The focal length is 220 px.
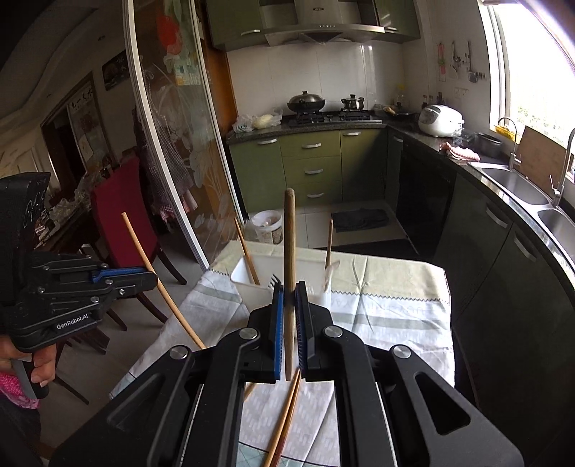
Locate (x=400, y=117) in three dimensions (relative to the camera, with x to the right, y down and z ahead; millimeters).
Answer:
(946, -989, 1459)

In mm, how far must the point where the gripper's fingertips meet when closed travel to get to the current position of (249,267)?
237

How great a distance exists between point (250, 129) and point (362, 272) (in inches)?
64.54

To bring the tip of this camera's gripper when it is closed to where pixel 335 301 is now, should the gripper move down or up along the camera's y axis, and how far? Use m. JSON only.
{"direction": "down", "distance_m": 0.097}

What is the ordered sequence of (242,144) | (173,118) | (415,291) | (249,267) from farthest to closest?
1. (242,144)
2. (173,118)
3. (415,291)
4. (249,267)

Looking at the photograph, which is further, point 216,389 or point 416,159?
point 416,159

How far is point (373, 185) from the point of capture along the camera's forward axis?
1.783m

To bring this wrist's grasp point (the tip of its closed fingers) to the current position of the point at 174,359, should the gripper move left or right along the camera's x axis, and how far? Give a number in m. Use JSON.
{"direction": "left", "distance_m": 0.040}

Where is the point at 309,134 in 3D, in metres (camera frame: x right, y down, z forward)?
(0.177, -0.773, 1.536)

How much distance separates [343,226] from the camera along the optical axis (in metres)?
1.766

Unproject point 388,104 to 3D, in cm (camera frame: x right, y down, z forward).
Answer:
(103.1, -133.6, 175.9)

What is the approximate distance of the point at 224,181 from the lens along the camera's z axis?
161.3cm

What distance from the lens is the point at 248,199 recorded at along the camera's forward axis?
192.7 centimetres

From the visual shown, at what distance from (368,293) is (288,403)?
0.272m

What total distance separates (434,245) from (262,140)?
1.399 m

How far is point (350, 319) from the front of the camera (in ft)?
1.302

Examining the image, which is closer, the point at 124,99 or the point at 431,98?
the point at 431,98

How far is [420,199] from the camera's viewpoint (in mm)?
1182

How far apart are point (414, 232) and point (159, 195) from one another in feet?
5.431

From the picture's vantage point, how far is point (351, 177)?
1756 mm

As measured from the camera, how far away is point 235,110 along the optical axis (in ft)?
6.154

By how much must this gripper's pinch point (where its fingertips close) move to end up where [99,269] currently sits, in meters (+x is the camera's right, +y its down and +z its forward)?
(-0.166, -0.008, 0.014)

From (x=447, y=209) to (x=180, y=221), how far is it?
1.312 meters

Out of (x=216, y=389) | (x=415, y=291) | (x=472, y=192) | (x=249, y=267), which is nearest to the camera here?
(x=216, y=389)

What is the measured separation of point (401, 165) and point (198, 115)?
139.8 cm

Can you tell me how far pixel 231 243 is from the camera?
0.650m

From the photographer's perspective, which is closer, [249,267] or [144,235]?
[249,267]
